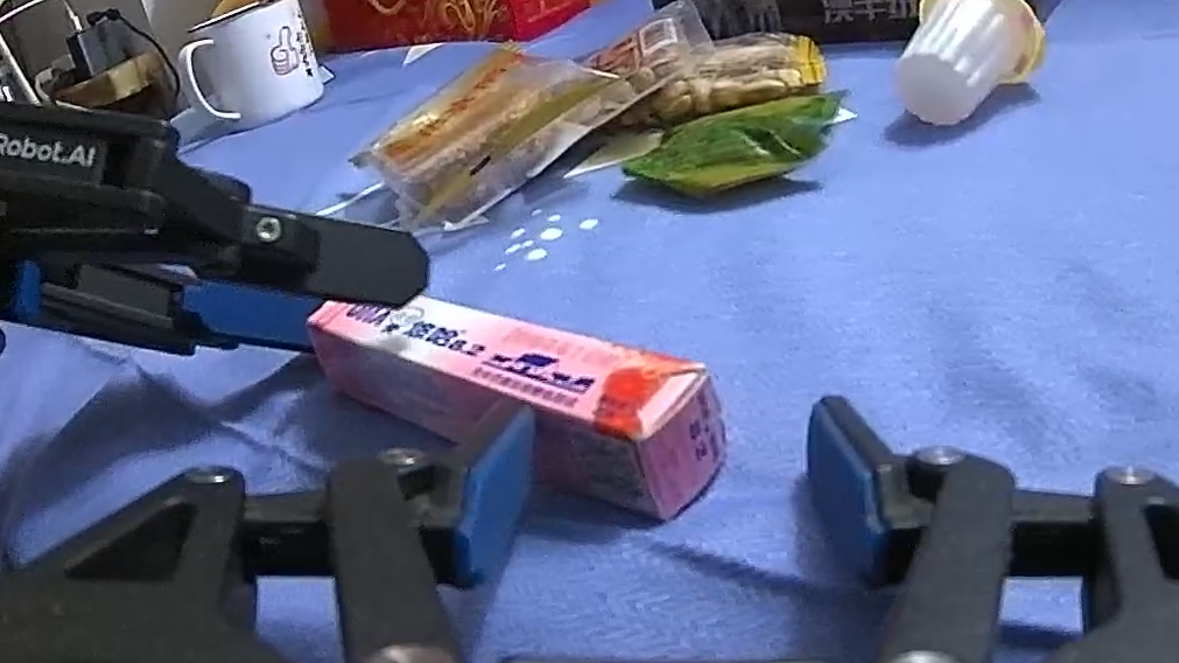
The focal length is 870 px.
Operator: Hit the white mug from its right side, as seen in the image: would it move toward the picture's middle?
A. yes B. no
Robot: B
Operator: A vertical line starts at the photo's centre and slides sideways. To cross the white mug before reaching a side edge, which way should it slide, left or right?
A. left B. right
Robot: A
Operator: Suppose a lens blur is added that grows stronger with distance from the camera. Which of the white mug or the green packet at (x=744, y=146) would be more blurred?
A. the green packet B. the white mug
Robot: B
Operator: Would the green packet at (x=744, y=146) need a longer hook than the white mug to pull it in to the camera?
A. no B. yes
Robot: A
